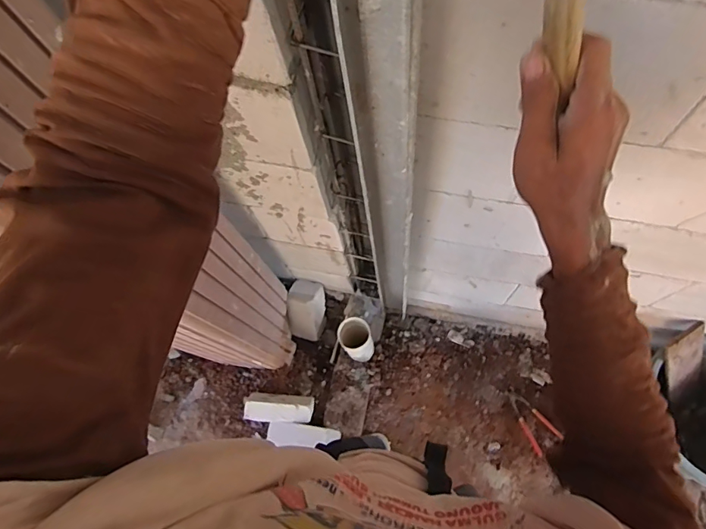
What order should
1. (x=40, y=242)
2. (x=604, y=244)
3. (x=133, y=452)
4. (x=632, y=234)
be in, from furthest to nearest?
(x=632, y=234)
(x=604, y=244)
(x=133, y=452)
(x=40, y=242)

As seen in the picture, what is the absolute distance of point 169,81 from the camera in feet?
0.80

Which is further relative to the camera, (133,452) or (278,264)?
(278,264)

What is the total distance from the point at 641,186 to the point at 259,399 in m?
1.22

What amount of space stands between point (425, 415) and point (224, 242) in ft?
2.94

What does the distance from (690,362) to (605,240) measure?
1.13m

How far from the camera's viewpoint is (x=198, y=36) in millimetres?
237

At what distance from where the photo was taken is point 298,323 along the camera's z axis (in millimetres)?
1506

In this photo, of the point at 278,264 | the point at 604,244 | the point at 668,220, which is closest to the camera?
the point at 604,244

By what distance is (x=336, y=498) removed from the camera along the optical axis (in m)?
0.37

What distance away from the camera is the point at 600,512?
0.30m

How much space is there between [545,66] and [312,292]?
127.4 centimetres

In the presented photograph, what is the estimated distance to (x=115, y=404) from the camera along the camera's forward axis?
0.25 metres

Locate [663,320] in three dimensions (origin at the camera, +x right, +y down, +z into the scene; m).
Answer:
(0.809, 0.147, 1.134)

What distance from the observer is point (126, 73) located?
23.7cm

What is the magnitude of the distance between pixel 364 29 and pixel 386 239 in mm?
565

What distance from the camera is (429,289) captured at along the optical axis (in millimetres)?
1287

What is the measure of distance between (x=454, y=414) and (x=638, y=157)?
42.52 inches

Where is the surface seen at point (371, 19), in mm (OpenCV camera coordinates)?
(19, -242, 447)

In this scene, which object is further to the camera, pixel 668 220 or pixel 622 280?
pixel 668 220

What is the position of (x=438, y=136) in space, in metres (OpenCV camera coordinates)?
(0.123, -0.182, 0.639)

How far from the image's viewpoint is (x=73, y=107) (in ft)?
0.80

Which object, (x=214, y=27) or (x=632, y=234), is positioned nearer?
(x=214, y=27)
